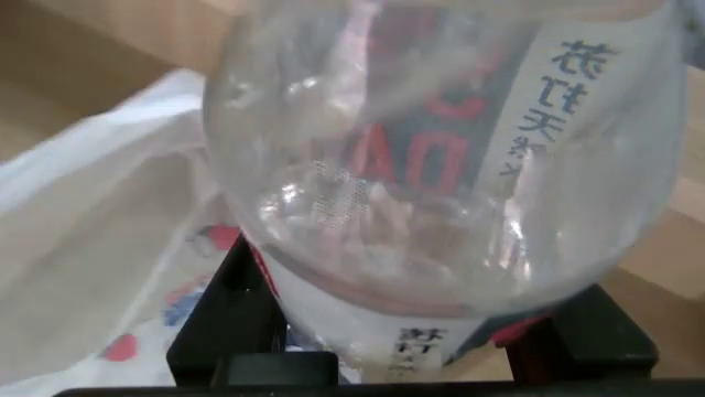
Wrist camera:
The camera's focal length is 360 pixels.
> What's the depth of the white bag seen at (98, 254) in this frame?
37.8 centimetres
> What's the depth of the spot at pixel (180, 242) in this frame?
41.1 centimetres
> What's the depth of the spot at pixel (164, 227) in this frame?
41.5 centimetres
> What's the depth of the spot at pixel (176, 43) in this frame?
48.9 centimetres
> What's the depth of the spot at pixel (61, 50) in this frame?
52.0 centimetres
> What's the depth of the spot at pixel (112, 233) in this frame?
39.3 centimetres
